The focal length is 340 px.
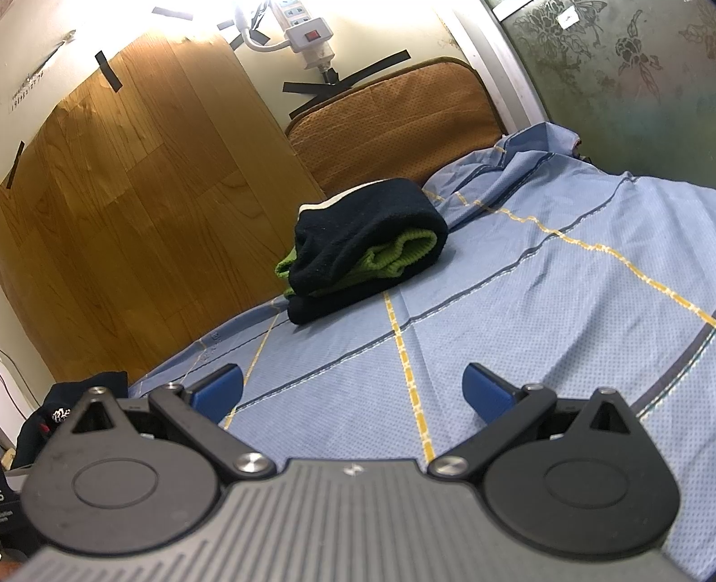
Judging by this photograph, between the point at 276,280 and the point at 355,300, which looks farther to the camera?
the point at 276,280

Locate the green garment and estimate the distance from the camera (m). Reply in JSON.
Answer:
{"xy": [403, 254], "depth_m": 0.310}

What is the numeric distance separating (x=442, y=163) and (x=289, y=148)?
22.5 cm

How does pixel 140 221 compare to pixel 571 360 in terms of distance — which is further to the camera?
pixel 140 221

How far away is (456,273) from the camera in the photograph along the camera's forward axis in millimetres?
282

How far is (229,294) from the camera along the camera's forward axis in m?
0.49

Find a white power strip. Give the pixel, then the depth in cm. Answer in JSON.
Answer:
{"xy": [309, 33], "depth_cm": 35.6}

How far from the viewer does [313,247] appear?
33.9cm

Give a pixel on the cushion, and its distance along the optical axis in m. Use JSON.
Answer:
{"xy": [395, 118], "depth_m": 0.438}

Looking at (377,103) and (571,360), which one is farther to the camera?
(377,103)

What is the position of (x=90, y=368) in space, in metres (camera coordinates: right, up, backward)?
(-0.526, -0.153, -0.494)

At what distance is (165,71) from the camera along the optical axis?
0.37 metres

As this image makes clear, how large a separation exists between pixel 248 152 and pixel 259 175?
0.04 metres

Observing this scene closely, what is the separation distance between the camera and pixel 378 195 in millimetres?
348

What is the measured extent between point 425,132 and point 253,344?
37.8 centimetres

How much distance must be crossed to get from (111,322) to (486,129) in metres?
0.71

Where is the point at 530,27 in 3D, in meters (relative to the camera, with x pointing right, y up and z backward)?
(0.227, 0.342, -0.291)

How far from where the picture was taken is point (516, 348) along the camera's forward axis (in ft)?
0.56

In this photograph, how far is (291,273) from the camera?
32.6 centimetres

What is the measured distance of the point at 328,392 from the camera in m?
0.23
